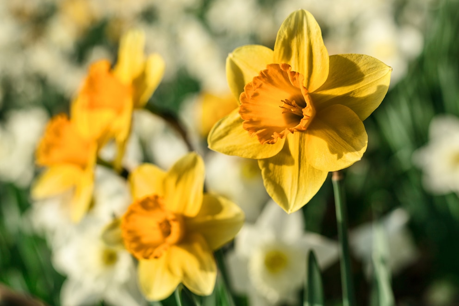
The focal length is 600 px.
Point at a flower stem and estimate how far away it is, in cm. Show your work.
Location: (343, 240)
Opposite edges: (337, 171), (350, 305)
Apparent span = √((350 - 337)² + (305 - 171)²) = 135 px
Real span ≈ 6.1 cm
Distance = focal length · real span / apparent span = 600 · 6.1 / 135 = 27.1 cm
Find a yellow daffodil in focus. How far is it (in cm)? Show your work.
Location: (299, 109)
Opposite edges: (267, 191), (320, 30)
Apparent span = √((320 - 267)² + (191 - 30)²) = 169 px
Real span ≈ 7.3 cm
Distance = focal length · real span / apparent span = 600 · 7.3 / 169 = 25.9 cm
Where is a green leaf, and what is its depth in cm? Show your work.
Location: (381, 270)
Opposite edges: (378, 223), (383, 305)
Apparent span = √((383 - 378)² + (305 - 223)²) = 82 px
Real span ≈ 4.6 cm
Distance = focal length · real span / apparent span = 600 · 4.6 / 82 = 33.7 cm
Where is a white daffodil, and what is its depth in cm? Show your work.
Location: (276, 257)
Opposite edges: (234, 289), (312, 233)
Apparent span = √((312 - 234)² + (289 - 233)²) = 96 px
Real span ≈ 5.9 cm
Distance = focal length · real span / apparent span = 600 · 5.9 / 96 = 36.9 cm
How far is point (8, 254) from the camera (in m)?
0.51
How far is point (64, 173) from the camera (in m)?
0.36
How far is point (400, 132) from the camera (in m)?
0.54
